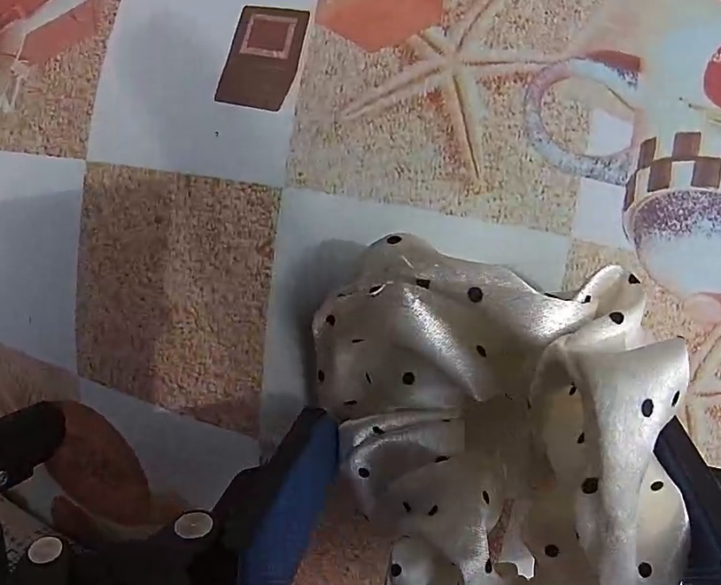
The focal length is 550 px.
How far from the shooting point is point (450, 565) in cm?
9.6

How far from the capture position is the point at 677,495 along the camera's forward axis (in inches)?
2.96

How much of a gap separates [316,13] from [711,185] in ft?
0.324

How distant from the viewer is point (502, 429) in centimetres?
10.2

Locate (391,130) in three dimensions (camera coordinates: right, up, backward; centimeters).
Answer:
(0.6, 3.5, -11.6)

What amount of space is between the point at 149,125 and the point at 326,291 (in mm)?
66

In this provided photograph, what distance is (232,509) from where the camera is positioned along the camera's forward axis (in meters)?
0.088

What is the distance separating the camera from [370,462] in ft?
0.368

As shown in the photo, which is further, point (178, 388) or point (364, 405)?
point (178, 388)

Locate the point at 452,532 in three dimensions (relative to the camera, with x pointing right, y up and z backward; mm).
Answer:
(16, -46, -97)

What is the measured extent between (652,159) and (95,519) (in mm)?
199

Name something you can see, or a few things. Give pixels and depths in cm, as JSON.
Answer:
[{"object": "polka-dot scrunchie", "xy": [507, 468], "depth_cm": 10.1}]

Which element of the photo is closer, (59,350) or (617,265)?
(617,265)

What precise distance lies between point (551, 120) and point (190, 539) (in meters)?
0.106

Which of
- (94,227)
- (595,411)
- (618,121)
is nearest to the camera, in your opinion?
(595,411)

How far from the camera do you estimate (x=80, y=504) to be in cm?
16.5

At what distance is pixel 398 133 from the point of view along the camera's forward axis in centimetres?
11.6

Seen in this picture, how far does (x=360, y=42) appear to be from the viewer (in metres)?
0.115
